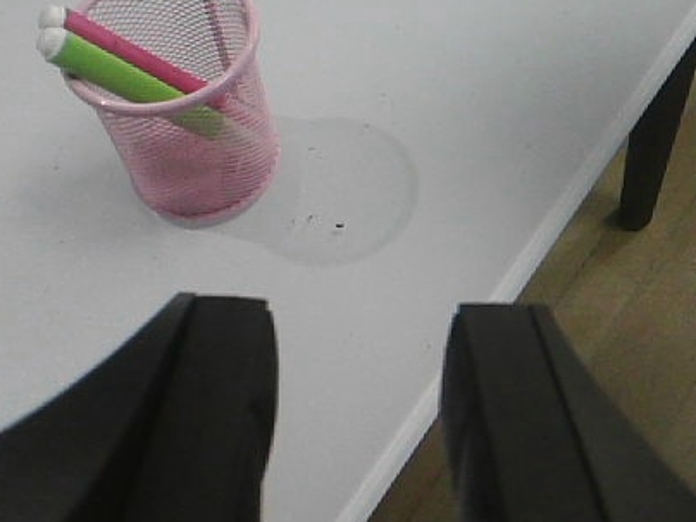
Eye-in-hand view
distance camera to the spot at pixel [653, 412] - 118.1 cm.
the spot at pixel [502, 248] depth (from camera) - 41.9 cm.
depth margin the spot at pixel [679, 145] over the spot at pixel [615, 69] - 90.8 cm.
depth reading for the spot at pixel [471, 422] - 9.8 cm.
the spot at pixel [574, 285] z-depth - 127.7 cm.
the spot at pixel [264, 448] z distance from camera - 10.2 cm.
